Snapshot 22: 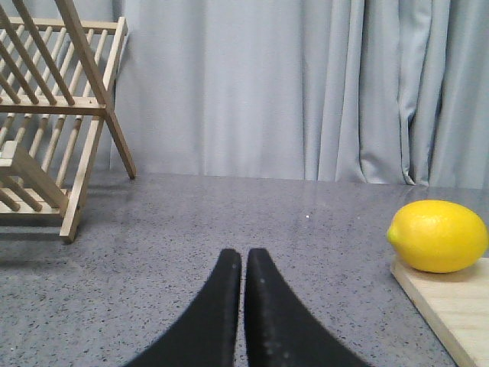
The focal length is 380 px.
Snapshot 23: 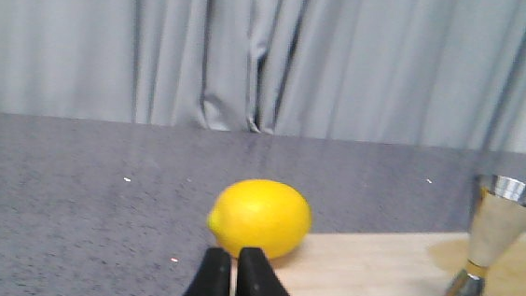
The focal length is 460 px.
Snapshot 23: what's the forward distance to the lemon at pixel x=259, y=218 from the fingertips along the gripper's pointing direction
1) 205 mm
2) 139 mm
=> 1)
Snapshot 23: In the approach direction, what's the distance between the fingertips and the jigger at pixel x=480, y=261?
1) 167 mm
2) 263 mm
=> 1)
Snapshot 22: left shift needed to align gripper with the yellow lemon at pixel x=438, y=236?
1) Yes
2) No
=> 2)
